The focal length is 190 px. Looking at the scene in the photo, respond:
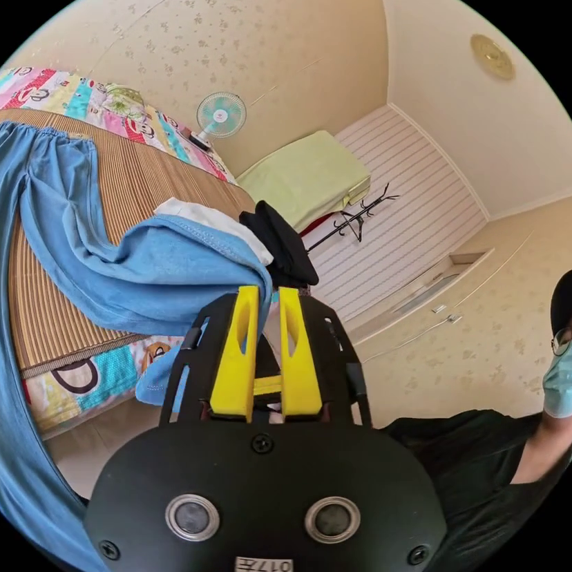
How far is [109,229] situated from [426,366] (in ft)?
5.39

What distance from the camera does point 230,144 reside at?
189.6 cm

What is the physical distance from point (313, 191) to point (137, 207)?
2300 millimetres

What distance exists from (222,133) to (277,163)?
1.18 meters

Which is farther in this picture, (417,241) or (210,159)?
(417,241)

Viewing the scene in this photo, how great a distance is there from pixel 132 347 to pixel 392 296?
3.14 metres

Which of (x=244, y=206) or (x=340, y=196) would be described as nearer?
(x=244, y=206)

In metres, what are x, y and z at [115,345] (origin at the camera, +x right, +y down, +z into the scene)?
(-0.317, 0.108, 0.265)

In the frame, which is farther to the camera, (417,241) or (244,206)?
(417,241)

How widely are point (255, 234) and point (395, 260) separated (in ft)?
8.39

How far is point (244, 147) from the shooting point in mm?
2064

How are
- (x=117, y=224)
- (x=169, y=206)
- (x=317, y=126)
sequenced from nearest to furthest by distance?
(x=117, y=224)
(x=169, y=206)
(x=317, y=126)

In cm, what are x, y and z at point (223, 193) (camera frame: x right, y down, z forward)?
(-39.7, -60.7, 115.0)

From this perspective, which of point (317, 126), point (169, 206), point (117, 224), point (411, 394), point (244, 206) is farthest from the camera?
point (317, 126)

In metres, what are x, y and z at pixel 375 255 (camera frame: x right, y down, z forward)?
(1.351, -0.467, 2.776)

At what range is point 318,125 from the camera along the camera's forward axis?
2.27 m

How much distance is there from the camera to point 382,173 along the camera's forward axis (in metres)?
2.52

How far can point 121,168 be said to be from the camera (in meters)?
0.48

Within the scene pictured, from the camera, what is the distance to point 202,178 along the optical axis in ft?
3.36

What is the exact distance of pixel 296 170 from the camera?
2385mm

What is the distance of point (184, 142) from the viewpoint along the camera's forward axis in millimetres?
1148

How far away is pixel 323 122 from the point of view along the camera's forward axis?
2.24m

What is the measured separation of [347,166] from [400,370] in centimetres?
248.6
